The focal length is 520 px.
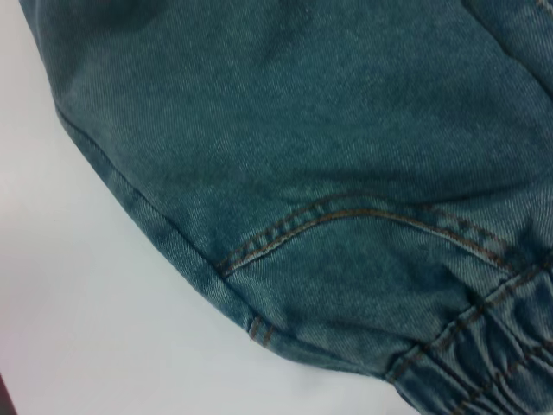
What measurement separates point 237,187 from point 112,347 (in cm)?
9.5

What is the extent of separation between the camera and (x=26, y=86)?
10.94 inches

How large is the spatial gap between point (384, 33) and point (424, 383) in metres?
0.142

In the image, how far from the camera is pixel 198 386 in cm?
22.9

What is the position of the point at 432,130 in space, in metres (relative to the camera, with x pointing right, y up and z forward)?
(0.060, 0.031, 0.209)

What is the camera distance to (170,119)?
239mm

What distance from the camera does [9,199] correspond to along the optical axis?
0.887 feet

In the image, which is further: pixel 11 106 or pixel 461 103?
pixel 11 106

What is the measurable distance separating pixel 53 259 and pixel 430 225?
0.587 ft

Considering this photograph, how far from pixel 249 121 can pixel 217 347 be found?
100 mm

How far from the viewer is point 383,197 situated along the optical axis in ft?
0.705

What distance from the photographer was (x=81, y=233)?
0.256 m

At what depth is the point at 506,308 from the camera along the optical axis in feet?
0.644

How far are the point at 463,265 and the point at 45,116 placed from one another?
0.707 ft

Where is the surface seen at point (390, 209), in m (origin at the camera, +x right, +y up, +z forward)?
(0.044, 0.000, 0.214)

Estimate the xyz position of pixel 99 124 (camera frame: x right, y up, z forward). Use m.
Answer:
(-0.087, 0.040, 0.251)

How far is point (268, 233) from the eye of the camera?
0.739ft

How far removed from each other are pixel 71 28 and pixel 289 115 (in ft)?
0.385

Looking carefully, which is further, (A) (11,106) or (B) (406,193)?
(A) (11,106)

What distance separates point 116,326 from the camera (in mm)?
244
